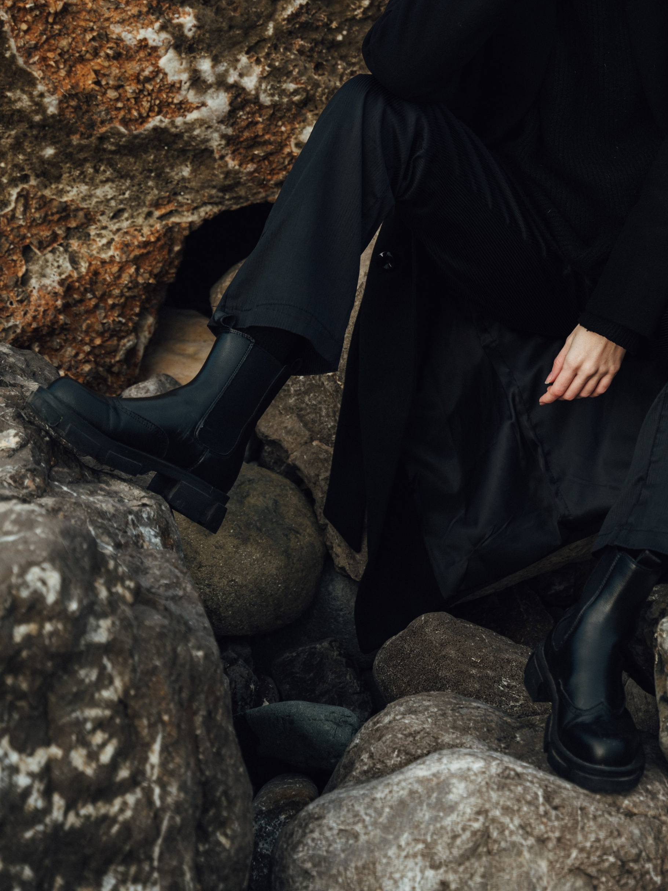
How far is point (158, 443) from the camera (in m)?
2.617
